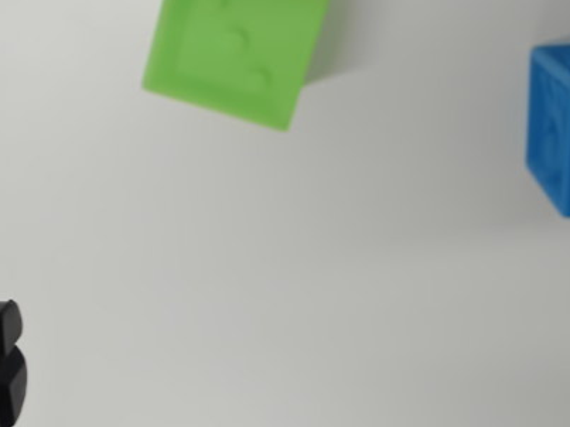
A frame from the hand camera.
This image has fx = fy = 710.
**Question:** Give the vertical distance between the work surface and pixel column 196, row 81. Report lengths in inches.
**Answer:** 2.1 inches

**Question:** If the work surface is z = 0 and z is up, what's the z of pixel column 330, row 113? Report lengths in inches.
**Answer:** 0.0 inches

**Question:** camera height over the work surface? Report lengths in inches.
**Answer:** 11.7 inches

